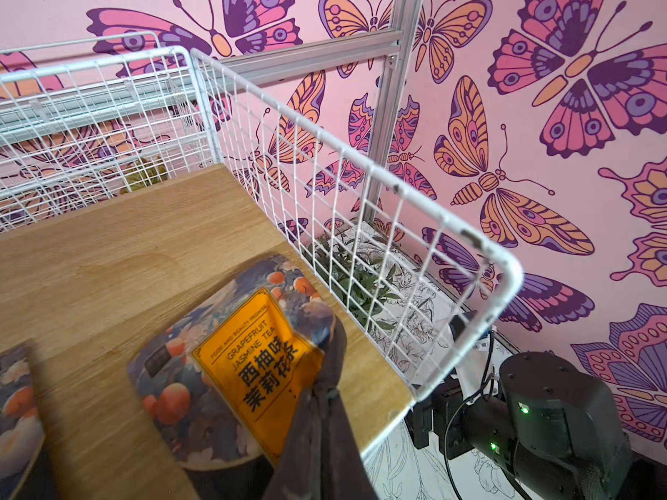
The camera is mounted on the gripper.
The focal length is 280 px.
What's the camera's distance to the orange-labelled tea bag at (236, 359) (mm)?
About 102mm.
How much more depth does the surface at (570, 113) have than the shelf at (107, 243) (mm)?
About 241mm.
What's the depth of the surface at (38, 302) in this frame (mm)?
About 125mm.
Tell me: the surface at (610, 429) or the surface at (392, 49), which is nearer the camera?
The surface at (610, 429).
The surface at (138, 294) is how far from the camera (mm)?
About 130mm.
